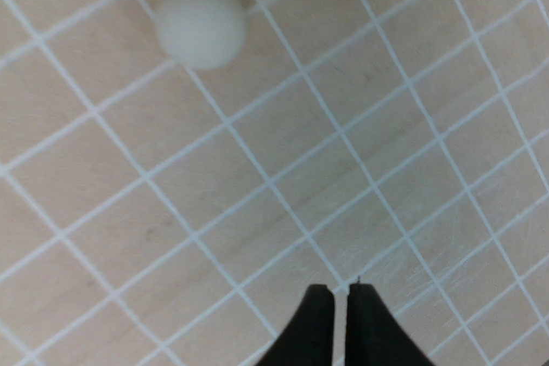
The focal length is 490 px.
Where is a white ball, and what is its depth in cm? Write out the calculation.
Position in the image: (199, 21)
Opposite edges: (156, 33), (246, 33)
Apparent size = 246 − 156 = 90 px
Physical size ≈ 4.2 cm
Depth = focal length × physical size / apparent size = 490 × 4.2 / 90 = 22.9 cm
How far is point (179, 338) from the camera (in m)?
0.267
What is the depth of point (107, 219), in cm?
24.4
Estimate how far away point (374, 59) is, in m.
0.268
